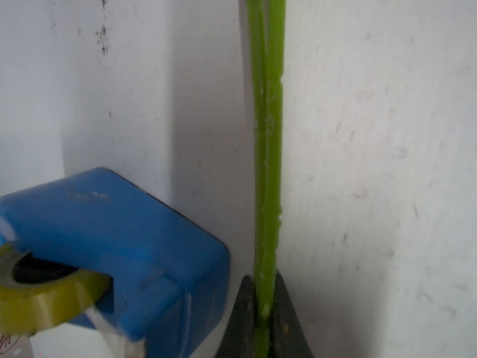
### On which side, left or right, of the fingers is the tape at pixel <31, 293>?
Left

